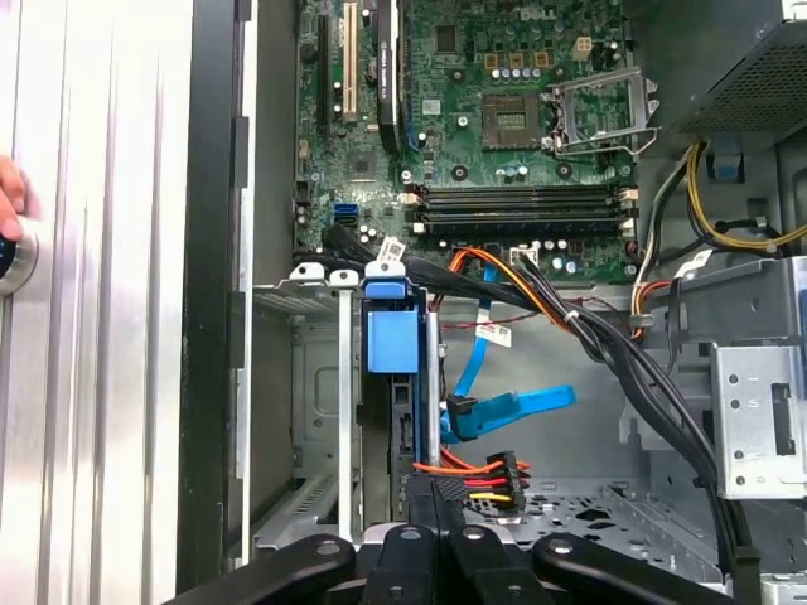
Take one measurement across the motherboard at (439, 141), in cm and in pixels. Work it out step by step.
Real size ≈ 23.6 cm
Endpoints: (298, 141), (631, 141)
Size in pixels = 631 - 298 = 333 px
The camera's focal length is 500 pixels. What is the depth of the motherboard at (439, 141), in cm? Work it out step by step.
Depth = focal length * real size / size in pixels = 500 * 23.6 / 333 = 35.4 cm
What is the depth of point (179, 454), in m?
0.198
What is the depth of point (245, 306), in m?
0.208
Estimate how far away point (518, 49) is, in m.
0.369
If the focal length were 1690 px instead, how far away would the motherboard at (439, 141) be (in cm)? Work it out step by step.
Depth = focal length * real size / size in pixels = 1690 * 23.6 / 333 = 119.8 cm
